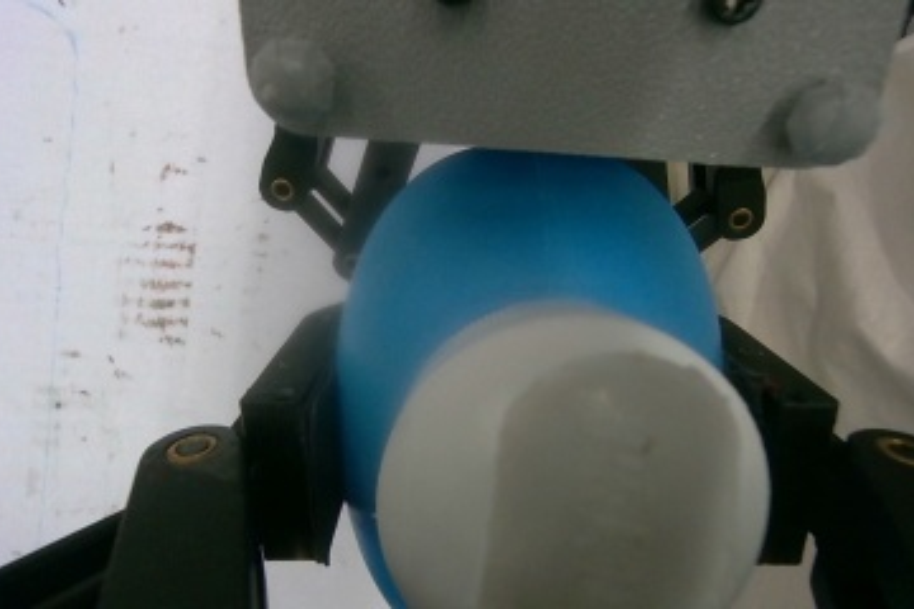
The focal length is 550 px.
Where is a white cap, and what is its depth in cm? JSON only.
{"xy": [575, 475], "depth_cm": 5.6}
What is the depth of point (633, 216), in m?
0.083
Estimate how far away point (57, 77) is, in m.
0.315
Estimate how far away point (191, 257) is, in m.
0.324
